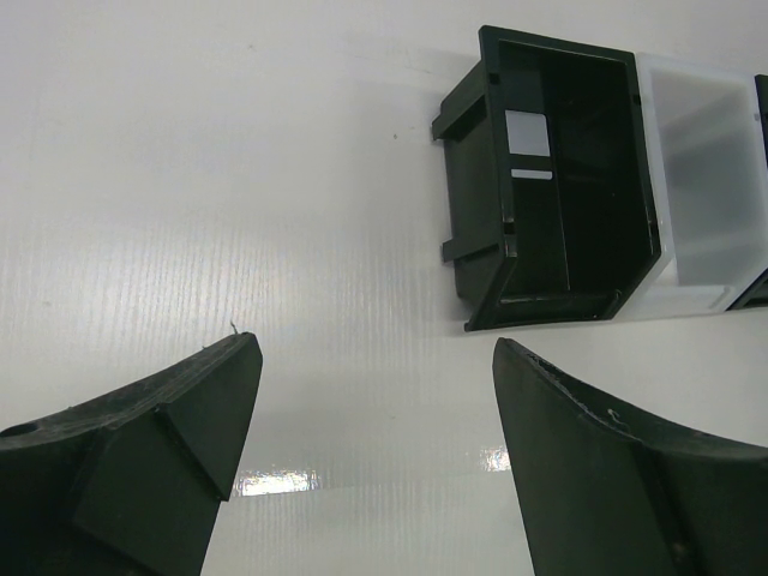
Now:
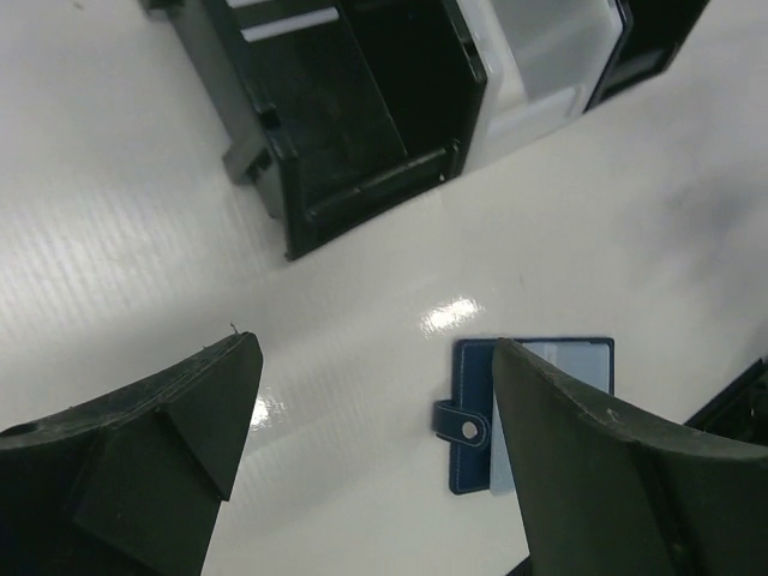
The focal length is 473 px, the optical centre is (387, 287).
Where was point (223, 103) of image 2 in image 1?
[463, 208]
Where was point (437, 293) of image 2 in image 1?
hidden
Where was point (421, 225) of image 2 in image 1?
[561, 348]
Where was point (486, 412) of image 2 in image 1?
hidden
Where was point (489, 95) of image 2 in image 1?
[656, 268]
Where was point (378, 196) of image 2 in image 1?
[545, 310]
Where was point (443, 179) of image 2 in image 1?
[595, 318]
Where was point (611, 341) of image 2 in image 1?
hidden
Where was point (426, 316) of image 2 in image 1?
hidden
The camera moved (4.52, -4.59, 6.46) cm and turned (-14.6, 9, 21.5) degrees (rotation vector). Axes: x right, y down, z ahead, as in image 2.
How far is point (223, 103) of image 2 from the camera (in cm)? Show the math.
Same point in image 1: (463, 208)
Lens distortion: small
Corrected for the turn = (463, 208) rotated by (14.6, -9, -21.5) degrees = (332, 69)
Parallax in x = 332 - 223 = 109 px
Pixels from centre = 332 - 387 = -55 px
Depth = (focal length * move right - pixels from centre * move ahead) / parallax = (473 * 4.52 - (-55) * 6.46) / 109 = (2137.96 - (-355.3)) / 109 = 2493.26 / 109 = 22.9 cm
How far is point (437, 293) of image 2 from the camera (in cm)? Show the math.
Same point in image 1: hidden, so can't triangulate
Depth by eye: about 31.0 cm
